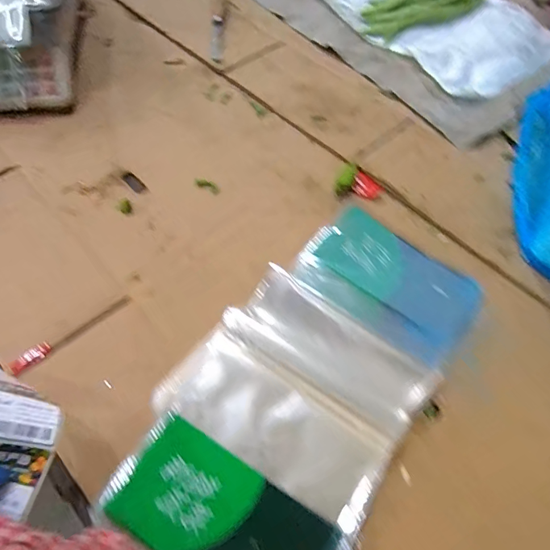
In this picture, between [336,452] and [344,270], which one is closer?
[336,452]

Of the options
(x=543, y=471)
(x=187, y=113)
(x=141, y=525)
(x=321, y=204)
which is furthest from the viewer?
(x=187, y=113)

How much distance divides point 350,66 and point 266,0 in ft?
0.70

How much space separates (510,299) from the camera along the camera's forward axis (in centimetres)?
49.4

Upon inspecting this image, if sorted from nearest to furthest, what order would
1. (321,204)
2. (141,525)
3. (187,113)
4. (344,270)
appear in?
(141,525) → (344,270) → (321,204) → (187,113)

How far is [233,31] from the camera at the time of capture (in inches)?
28.54

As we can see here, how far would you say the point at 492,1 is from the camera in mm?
753

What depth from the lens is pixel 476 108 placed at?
646 millimetres

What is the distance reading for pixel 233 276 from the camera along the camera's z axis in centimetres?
51.9

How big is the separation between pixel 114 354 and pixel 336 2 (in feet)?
2.34

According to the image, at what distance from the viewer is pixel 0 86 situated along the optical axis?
578mm

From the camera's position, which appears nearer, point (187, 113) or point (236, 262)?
point (236, 262)

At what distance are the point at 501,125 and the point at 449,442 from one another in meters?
0.48

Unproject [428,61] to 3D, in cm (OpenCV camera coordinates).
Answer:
(25.2, -35.0, 68.6)

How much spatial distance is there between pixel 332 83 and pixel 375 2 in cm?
20.6

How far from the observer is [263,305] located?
0.45 meters

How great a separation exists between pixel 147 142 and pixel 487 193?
489 millimetres

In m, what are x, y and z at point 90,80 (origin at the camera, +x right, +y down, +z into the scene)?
(-0.304, -0.319, 0.663)

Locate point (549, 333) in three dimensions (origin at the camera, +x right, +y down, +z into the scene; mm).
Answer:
(310, 66, 473)

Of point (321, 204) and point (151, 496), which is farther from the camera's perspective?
point (321, 204)

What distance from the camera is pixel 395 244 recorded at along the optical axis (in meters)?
0.53

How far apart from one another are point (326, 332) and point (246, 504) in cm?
18.3

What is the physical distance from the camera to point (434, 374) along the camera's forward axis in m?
0.40
